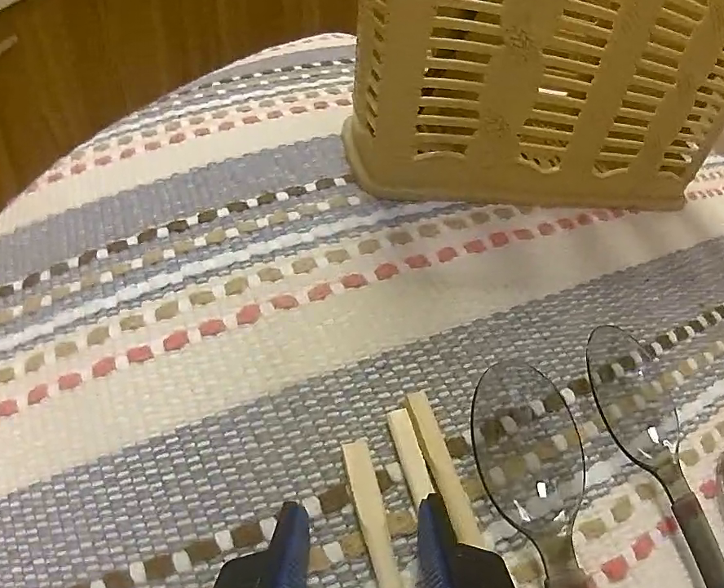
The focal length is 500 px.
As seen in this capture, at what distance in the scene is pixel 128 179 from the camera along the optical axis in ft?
0.71

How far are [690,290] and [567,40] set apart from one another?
0.411 ft

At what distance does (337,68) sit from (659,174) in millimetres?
198

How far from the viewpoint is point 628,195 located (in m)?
0.23

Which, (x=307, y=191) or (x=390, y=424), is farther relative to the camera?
(x=307, y=191)

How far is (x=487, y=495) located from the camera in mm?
132

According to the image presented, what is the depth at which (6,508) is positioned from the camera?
0.12 metres

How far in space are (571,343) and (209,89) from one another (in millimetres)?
241

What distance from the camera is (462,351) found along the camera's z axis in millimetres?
165

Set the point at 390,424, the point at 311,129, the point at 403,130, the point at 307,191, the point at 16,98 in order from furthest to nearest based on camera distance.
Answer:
the point at 16,98, the point at 311,129, the point at 307,191, the point at 403,130, the point at 390,424

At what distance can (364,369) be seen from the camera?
6.18 inches

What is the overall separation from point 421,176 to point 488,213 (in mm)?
33

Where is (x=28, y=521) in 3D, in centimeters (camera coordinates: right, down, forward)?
(-10.1, 6.2, 11.4)

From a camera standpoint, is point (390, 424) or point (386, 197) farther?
point (386, 197)

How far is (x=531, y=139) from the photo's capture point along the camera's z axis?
0.20m

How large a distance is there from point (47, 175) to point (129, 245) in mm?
87

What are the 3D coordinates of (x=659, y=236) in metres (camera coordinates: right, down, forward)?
(0.149, -0.035, 0.222)

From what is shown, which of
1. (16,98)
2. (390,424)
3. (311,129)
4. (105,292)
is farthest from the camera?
(16,98)

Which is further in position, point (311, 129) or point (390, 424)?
point (311, 129)

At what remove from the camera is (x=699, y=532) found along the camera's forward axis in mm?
124

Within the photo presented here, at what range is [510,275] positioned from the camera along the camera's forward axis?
0.623 feet

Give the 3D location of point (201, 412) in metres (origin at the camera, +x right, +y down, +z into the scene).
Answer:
(-0.049, 0.034, 0.143)

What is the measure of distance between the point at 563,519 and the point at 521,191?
0.468ft
